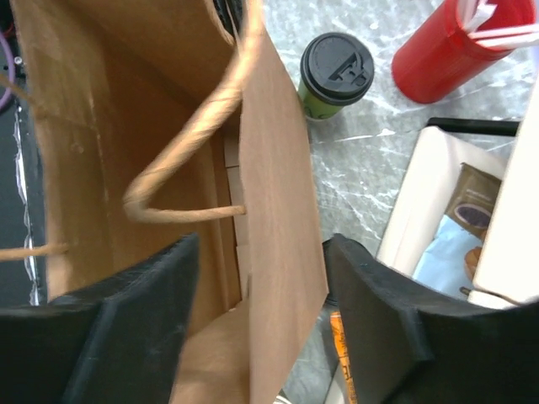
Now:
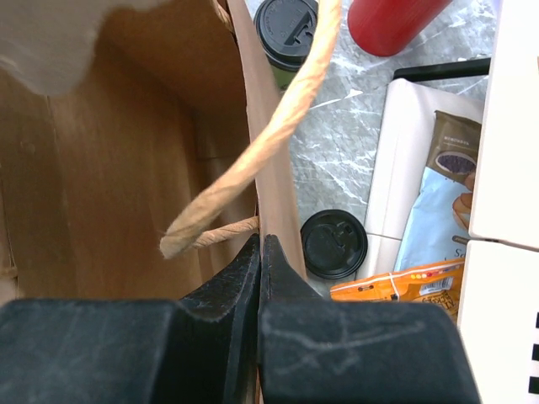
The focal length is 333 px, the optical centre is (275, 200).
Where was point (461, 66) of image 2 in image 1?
[493, 125]
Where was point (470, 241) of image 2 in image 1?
[472, 292]
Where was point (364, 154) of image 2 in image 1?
[386, 191]
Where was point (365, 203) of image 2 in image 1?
[380, 238]
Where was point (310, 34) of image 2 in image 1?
[353, 74]
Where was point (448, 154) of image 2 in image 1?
[468, 206]
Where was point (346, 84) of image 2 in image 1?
[380, 123]
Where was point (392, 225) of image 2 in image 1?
[402, 265]
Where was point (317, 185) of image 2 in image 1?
[336, 213]
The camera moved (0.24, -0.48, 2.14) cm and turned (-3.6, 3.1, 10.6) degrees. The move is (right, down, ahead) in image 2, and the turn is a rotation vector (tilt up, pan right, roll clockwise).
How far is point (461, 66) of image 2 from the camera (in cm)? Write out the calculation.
Same point in image 1: (493, 125)
Lens distortion: small
With the camera's turn undone = (493, 125) rotated by (3.6, -3.1, -10.6) degrees = (453, 69)
Disparity in x = 453 - 461 = -8 px, too small to triangulate
Depth ≈ 44.0 cm
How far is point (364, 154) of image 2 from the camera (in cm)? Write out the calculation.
Same point in image 1: (386, 191)
Lens distortion: small
With the camera's turn undone = (386, 191) rotated by (3.6, -3.1, -10.6) degrees = (362, 152)
Disparity in x = 362 - 364 = -2 px, too small to triangulate
Depth ≈ 48.8 cm
